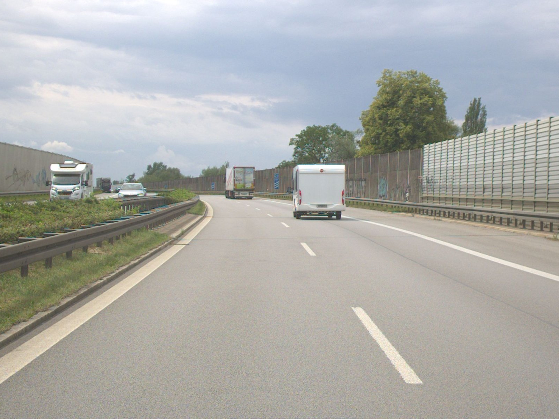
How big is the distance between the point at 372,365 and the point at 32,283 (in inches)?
264

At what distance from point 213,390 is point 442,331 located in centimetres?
473

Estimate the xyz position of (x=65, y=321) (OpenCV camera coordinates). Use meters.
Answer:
(-2.45, 1.27, 13.74)

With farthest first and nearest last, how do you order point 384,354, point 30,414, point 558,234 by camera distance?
point 558,234 > point 384,354 > point 30,414

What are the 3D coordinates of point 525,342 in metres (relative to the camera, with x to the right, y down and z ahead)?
(2.52, 1.36, 12.27)

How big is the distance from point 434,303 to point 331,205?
39620 millimetres

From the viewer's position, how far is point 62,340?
12003mm

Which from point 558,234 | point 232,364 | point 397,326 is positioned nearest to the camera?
point 232,364

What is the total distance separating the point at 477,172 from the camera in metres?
61.3

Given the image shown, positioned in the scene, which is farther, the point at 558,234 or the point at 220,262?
the point at 558,234

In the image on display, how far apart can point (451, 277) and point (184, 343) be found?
10109mm

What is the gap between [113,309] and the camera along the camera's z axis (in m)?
14.9

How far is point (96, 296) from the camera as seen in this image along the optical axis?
16.6 meters

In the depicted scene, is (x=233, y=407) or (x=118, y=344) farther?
(x=118, y=344)

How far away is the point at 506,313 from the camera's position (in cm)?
1521

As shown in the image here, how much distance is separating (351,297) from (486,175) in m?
43.1

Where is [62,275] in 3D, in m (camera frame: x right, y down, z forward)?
(-3.18, 0.96, 17.56)

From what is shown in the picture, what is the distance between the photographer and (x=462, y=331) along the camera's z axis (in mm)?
13133

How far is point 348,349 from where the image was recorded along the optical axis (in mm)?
11570

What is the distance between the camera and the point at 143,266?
2313cm

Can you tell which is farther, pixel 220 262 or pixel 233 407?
pixel 220 262

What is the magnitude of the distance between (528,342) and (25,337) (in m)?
5.11

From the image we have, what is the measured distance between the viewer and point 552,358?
11100 millimetres
